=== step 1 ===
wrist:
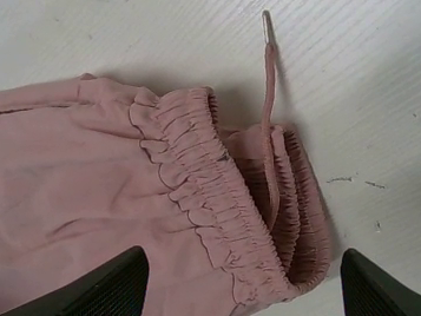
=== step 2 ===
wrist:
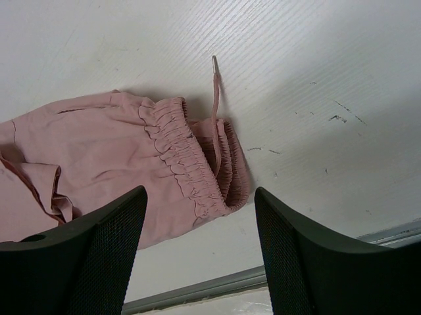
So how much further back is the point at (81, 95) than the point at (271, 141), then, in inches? 3.1 in.
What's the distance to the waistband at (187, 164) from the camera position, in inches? 10.4 in.
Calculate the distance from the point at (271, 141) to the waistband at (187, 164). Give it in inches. 3.6 in.
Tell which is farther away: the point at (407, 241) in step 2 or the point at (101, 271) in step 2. The point at (407, 241) in step 2.
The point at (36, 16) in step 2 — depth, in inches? 12.8 in.
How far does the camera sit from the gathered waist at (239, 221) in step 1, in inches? 10.2 in.
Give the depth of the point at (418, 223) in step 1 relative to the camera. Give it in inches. 10.1 in.
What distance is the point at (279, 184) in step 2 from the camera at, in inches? 11.3 in.
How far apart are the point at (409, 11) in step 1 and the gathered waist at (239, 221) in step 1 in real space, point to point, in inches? 5.6 in.
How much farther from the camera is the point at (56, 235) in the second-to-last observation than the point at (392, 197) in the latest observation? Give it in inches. 4.4 in.
